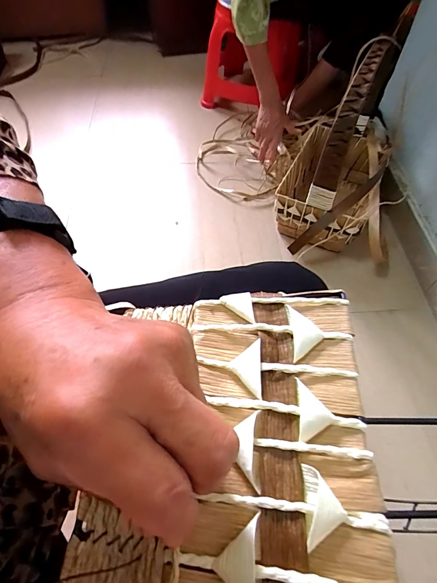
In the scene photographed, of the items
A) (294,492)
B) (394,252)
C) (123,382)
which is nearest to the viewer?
(123,382)

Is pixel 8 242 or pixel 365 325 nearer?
pixel 8 242

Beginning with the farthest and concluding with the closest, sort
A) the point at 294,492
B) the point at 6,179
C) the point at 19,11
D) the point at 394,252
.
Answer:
1. the point at 19,11
2. the point at 394,252
3. the point at 6,179
4. the point at 294,492

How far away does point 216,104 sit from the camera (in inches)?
52.16

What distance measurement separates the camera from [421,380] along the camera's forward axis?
2.286 feet

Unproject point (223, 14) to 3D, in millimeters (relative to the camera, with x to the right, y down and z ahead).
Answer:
(15, -891, 1081)

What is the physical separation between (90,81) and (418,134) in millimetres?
1422

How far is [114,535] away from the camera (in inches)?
6.25

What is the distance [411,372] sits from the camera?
718 millimetres

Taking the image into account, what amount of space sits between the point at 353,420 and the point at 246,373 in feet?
0.199

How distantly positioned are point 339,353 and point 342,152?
23.10 inches

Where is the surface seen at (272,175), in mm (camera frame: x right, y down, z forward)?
(175, -375, 1082)

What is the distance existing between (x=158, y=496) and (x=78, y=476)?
0.027m

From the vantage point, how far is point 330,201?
2.546ft

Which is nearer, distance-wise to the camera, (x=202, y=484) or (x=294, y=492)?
(x=202, y=484)

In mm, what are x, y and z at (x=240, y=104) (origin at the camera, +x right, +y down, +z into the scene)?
(83, -700, 1255)

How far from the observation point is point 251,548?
0.472ft

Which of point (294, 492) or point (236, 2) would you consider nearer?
point (294, 492)

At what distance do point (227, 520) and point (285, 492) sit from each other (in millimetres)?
30

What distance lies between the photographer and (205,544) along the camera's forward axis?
151 millimetres

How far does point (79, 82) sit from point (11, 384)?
1.853 metres

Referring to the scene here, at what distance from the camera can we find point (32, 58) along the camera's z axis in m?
1.535

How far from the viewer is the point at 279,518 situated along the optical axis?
0.152 m
